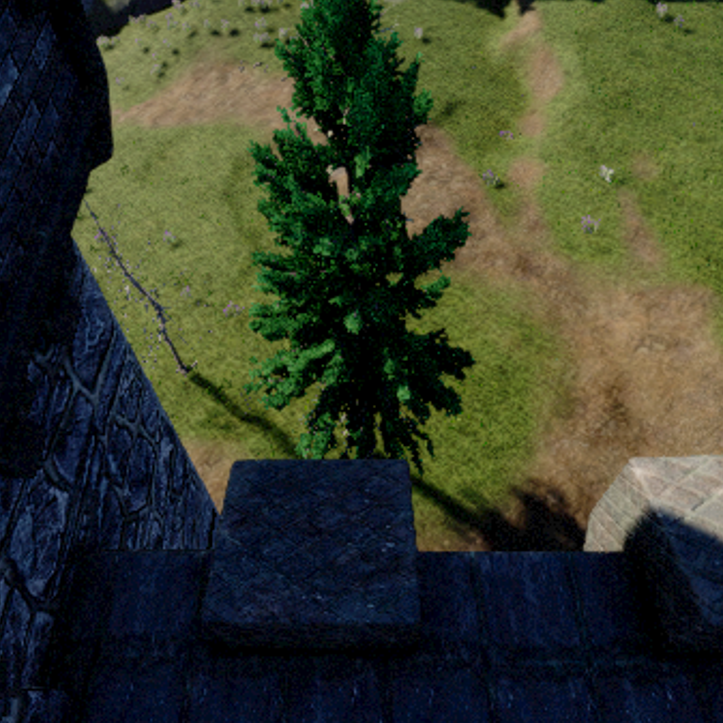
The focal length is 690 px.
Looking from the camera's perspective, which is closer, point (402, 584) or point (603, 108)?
point (402, 584)

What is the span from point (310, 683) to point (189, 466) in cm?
445

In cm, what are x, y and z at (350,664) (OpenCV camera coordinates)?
(-10, 207, 524)

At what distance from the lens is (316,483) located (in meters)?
5.26

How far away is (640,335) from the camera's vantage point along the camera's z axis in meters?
20.9

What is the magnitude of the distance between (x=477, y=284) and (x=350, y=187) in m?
13.3

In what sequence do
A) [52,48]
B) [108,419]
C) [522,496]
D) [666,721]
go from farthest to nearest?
[522,496] → [108,419] → [666,721] → [52,48]

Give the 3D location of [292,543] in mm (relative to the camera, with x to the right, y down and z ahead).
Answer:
(-482, 1178, 4838)

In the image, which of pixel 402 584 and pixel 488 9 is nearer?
pixel 402 584

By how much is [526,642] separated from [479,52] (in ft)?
101

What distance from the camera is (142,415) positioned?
23.4ft

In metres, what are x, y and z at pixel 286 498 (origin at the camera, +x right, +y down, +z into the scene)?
(-0.56, 0.95, 5.15)

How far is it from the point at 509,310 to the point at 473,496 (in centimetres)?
651

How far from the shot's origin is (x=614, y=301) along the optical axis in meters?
21.7

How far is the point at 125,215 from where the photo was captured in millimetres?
27210

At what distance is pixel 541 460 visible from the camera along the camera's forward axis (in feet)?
62.2

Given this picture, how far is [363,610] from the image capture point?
175 inches

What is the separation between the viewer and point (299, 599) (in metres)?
4.51

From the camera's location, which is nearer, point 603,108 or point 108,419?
point 108,419

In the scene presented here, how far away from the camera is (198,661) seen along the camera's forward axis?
5.25 metres

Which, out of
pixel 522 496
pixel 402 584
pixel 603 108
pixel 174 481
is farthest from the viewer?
pixel 603 108

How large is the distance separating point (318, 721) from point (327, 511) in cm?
136

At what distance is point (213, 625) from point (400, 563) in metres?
1.23
